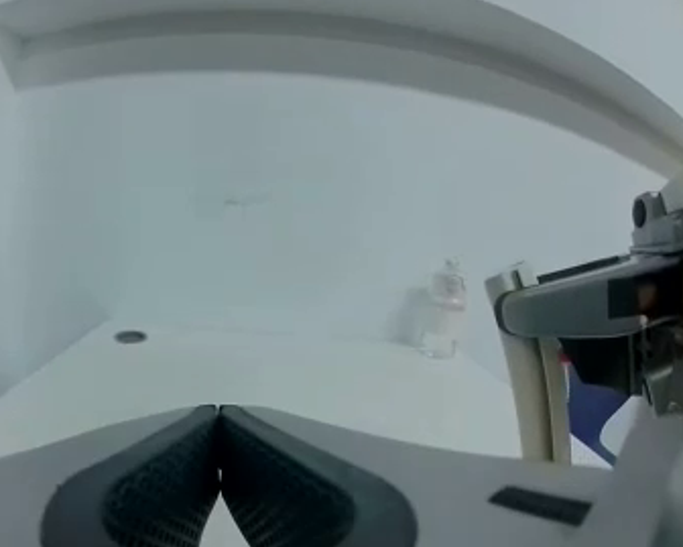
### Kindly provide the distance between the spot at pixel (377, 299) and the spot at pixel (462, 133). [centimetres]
41.8cm

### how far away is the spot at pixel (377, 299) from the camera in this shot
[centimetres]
70.6cm

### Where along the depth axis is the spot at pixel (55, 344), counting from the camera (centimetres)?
52.4cm

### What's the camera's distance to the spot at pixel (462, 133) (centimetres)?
68.6cm

